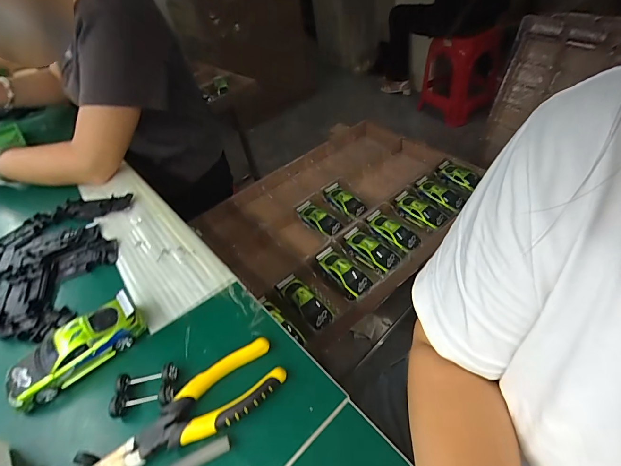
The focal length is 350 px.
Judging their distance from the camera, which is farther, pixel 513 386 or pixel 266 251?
pixel 266 251

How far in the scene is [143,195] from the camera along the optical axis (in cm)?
58.8

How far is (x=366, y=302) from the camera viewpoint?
634 millimetres

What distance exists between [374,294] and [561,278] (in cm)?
46.1

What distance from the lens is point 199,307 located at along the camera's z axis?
42.7cm

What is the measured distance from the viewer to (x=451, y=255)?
11.32 inches

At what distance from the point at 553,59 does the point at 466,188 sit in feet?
2.330

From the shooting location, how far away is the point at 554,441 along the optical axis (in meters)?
0.228

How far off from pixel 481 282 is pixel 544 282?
0.047 metres

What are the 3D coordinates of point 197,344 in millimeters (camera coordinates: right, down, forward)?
(-121, 120, 392)

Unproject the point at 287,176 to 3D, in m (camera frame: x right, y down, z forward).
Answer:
(-0.057, -0.153, 0.928)

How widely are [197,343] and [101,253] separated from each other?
222 mm

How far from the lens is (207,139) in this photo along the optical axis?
845 millimetres

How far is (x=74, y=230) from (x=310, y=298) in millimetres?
386

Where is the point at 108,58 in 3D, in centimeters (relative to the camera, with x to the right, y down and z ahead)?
(-33.4, -29.2, 59.7)

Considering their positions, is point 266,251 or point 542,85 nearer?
point 266,251

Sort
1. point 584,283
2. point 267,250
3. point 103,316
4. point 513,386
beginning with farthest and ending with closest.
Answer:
point 267,250
point 103,316
point 513,386
point 584,283

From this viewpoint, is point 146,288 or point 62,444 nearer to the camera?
point 62,444

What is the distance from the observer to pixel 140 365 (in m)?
0.390

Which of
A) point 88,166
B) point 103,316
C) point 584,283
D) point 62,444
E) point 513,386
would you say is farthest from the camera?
point 88,166

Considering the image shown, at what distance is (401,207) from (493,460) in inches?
23.43

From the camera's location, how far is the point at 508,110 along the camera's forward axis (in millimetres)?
1283

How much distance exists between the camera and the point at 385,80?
2269mm
